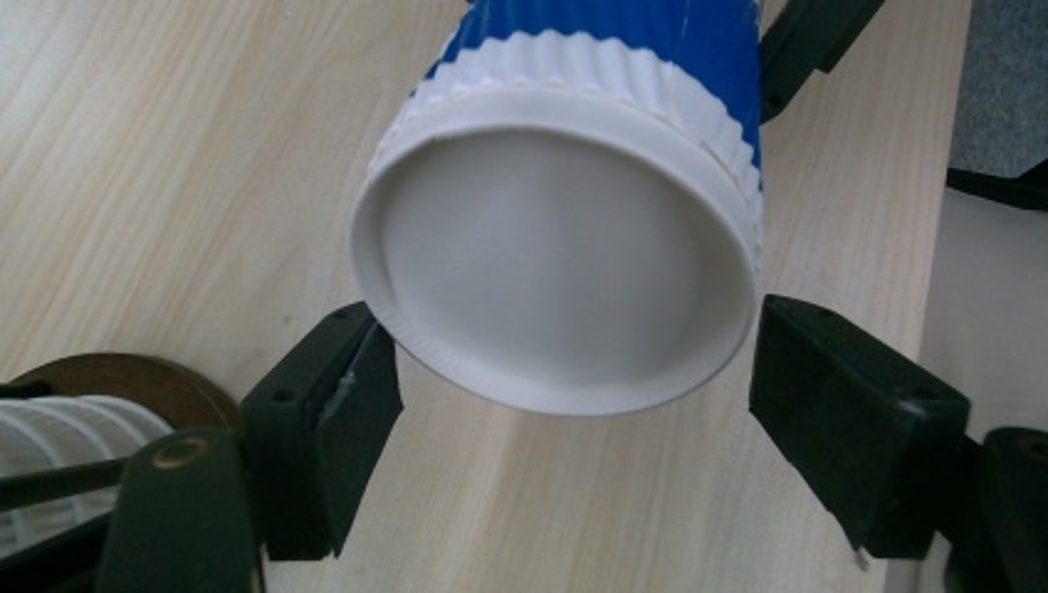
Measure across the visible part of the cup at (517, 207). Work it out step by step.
Actual size: about 5.5 cm
Opposite edges: (354, 207), (760, 207)
Apparent size = 760 - 354 = 406 px
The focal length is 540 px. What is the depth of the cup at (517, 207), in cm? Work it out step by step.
Depth = focal length * actual size / apparent size = 540 * 5.5 / 406 = 7.3 cm
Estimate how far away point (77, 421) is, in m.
0.15
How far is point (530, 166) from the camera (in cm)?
6.7
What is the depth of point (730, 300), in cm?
7.4
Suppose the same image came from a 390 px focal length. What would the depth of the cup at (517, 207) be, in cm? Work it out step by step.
Depth = focal length * actual size / apparent size = 390 * 5.5 / 406 = 5.3 cm
